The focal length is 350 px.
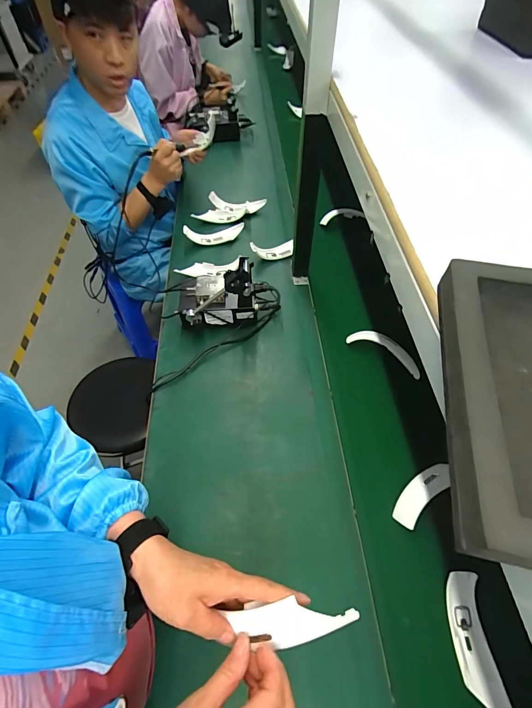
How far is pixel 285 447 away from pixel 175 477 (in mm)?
215

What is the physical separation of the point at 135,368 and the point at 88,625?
2.996 feet

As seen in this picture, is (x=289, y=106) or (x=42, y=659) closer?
(x=42, y=659)

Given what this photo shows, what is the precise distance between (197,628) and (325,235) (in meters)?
1.064

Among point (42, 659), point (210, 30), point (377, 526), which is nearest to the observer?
point (42, 659)

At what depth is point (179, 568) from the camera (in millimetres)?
318

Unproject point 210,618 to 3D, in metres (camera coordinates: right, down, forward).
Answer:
(-0.050, 0.240, 0.317)

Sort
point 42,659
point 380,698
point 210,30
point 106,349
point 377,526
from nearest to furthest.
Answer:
1. point 42,659
2. point 380,698
3. point 377,526
4. point 210,30
5. point 106,349

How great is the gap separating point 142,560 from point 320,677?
37.8cm

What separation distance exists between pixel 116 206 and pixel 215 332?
1.706ft

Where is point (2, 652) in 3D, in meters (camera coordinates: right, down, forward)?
(-0.137, 0.155, 0.183)

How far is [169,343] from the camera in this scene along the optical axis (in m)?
0.847

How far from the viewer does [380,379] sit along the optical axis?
2.540ft

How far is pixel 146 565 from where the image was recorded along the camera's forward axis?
12.40 inches

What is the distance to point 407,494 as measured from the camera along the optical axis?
24.84 inches

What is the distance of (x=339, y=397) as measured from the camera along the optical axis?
79.5cm

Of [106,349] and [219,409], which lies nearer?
[219,409]

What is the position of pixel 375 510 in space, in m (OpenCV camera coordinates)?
(0.198, 0.284, 0.637)

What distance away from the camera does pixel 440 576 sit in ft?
1.791

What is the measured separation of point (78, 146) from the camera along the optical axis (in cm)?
91.2

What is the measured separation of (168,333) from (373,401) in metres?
0.509

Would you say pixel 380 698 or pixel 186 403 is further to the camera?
pixel 186 403

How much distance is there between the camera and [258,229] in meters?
1.166
